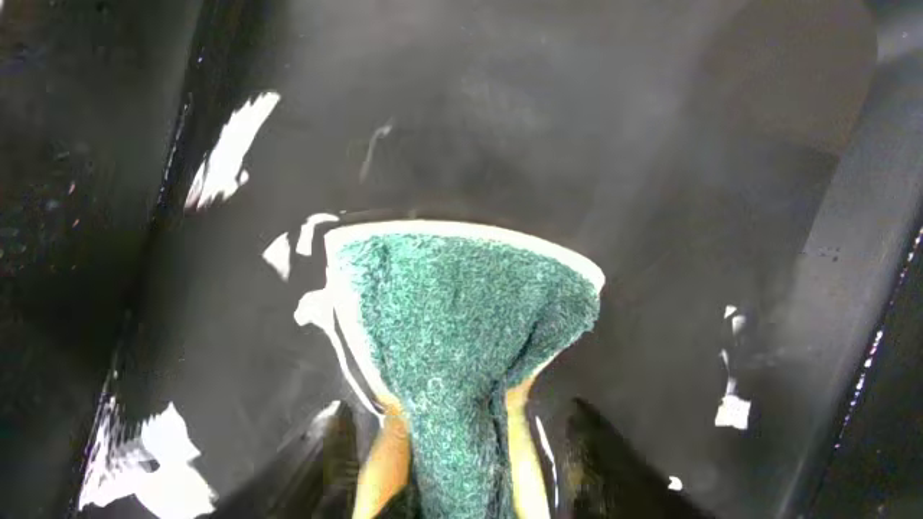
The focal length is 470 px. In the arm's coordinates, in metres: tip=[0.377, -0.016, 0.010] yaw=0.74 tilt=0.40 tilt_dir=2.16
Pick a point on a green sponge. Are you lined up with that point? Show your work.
Green sponge: pixel (462, 317)
Going straight down, the gripper lands at: (457, 426)
Error right in the picture ≈ 0.000 m
Error up in the picture ≈ 0.023 m
Picture right, in the arm's axes = (cos(yaw), sin(yaw)) = (cos(0.74), sin(0.74)) = (0.738, 0.674)
Picture up, in the arm's axes = (-sin(yaw), cos(yaw)) = (-0.674, 0.738)
Move = error right × picture right + error up × picture up = 0.000 × (0.738, 0.674) + 0.023 × (-0.674, 0.738) = (-0.016, 0.017) m
Target = tip + move = (0.377, -0.016) + (-0.016, 0.017) = (0.361, 0.001) m
Length of the move = √((-0.016)² + 0.017²) = 0.023 m
Lined up (within 0.02 m)? 0.023 ≥ 0.02, so no
